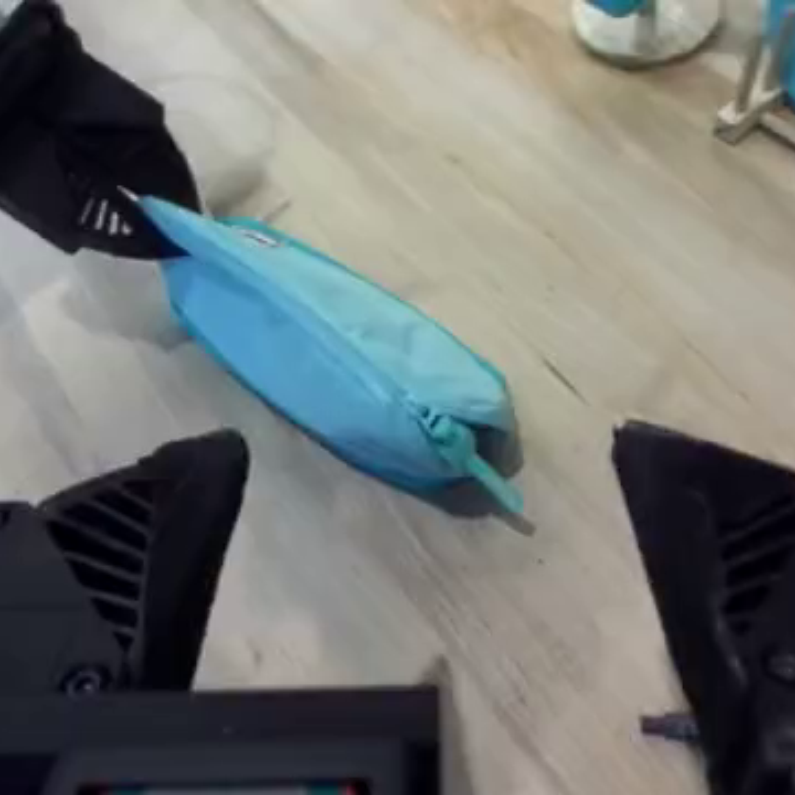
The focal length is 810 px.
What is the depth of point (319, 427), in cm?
40.1
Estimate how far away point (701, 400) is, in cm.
42.0
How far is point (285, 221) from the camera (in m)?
0.52
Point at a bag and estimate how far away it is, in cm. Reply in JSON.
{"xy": [369, 376], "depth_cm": 36.1}
